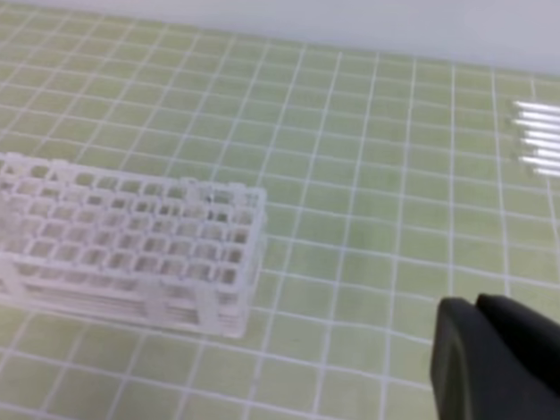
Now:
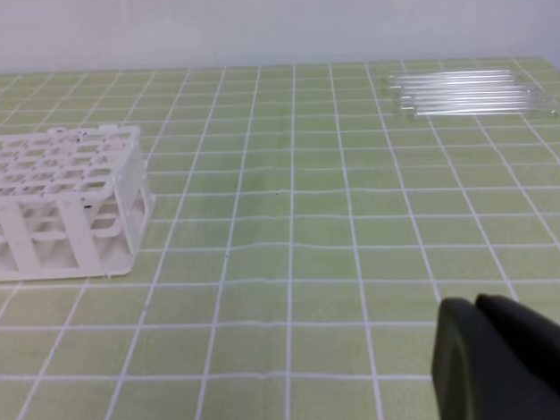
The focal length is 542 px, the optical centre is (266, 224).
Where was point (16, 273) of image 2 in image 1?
[146, 319]
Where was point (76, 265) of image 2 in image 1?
[197, 322]
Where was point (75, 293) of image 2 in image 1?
[195, 349]
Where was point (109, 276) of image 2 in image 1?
[224, 336]
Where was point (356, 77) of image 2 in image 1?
[480, 92]
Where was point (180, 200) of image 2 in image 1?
[289, 247]
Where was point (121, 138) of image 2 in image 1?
[249, 203]
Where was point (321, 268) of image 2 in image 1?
[415, 369]
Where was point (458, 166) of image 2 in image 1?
out of view
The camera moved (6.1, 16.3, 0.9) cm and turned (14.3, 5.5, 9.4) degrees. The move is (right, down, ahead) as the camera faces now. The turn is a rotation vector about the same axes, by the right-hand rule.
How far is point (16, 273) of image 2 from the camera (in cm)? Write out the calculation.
Same point in image 1: (146, 319)
Lens distortion: small
With the camera's turn undone = (146, 319) rotated by (-14.3, -5.5, -9.4) degrees = (108, 498)
Disparity in y = 498 - 273 = 225 px
Pixels from centre = 498 - 224 = 274 px
Depth = (focal length × move down - pixels from centre × move ahead) / disparity = (542 × 16.3 - 274 × 0.9) / 225 = (8834.6 - 246.6) / 225 = 8588 / 225 = 38.2 cm
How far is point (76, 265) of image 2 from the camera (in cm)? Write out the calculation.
Same point in image 1: (197, 322)
Lens distortion: small
With the camera's turn undone = (197, 322) rotated by (-14.3, -5.5, -9.4) degrees = (166, 490)
Disparity in y = 490 - 265 = 225 px
Pixels from centre = 490 - 224 = 266 px
Depth = (focal length × move down - pixels from centre × move ahead) / disparity = (542 × 16.3 - 266 × 0.9) / 225 = (8834.6 - 239.4) / 225 = 8595.2 / 225 = 38.2 cm
